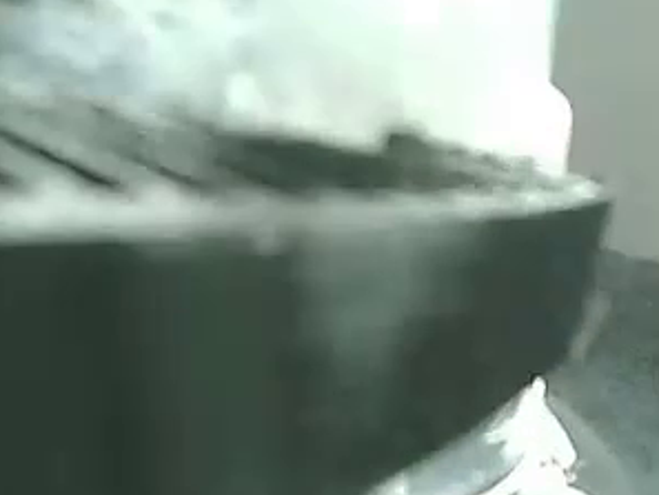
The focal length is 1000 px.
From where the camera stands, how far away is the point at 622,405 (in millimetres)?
344

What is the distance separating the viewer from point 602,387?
0.35 meters

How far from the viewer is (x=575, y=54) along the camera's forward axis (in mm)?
435

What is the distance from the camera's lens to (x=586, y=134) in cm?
44.6

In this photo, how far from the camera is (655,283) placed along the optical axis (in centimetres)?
42.5

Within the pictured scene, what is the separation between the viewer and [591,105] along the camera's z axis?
0.44 meters

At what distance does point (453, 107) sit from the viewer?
0.06 metres

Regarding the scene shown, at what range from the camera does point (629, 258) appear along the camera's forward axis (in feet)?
1.47

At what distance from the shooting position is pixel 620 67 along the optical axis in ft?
1.40
